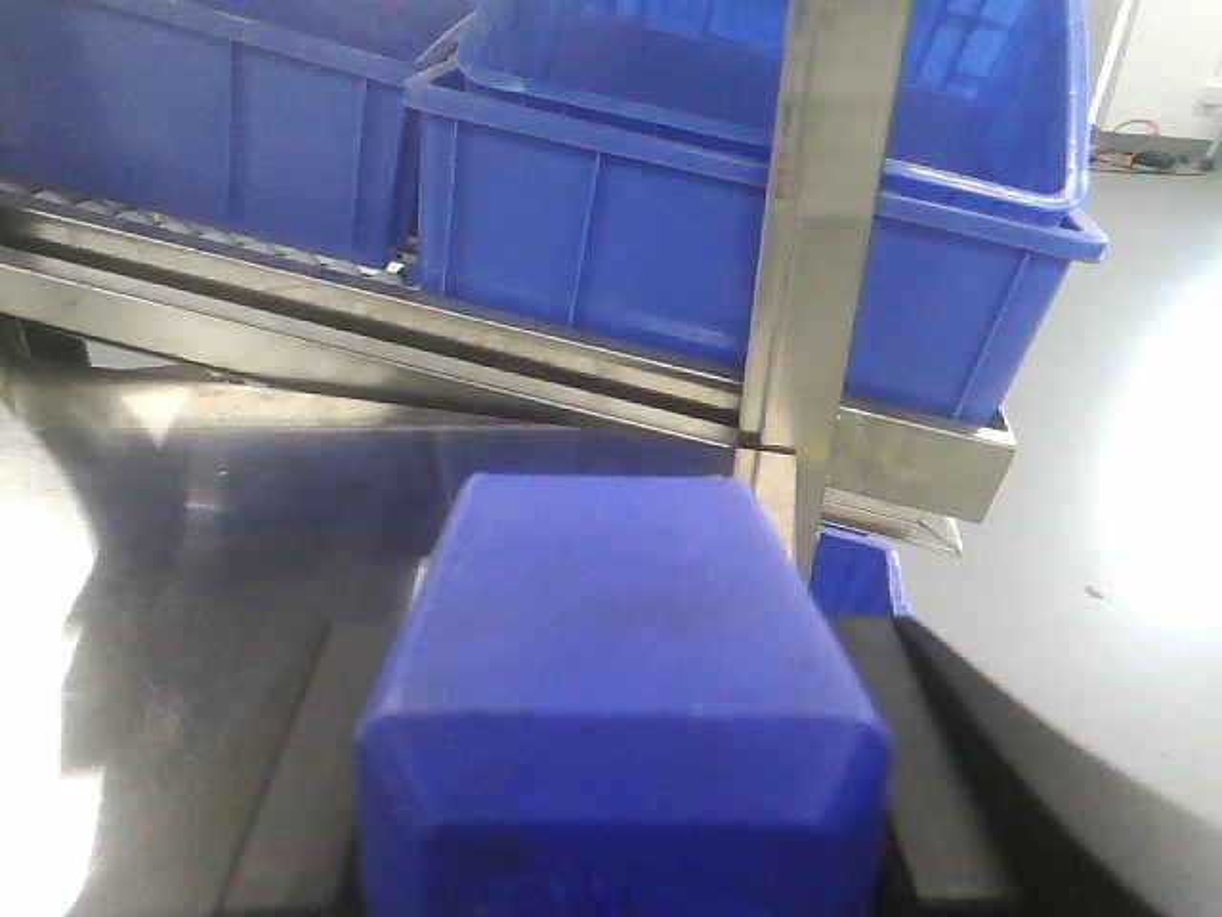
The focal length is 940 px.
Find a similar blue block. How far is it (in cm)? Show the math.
Location: (621, 721)
Edges: (373, 696), (865, 696)
Span in the image = 865 - 373 = 492 px
Physical span ≈ 4.0 cm
Distance = focal length × physical span / span in the image = 940 × 4.0 / 492 = 7.6 cm
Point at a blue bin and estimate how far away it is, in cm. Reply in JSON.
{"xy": [256, 123], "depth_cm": 71.5}
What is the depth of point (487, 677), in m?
0.079
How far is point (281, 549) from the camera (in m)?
0.522
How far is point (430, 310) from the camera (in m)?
0.681
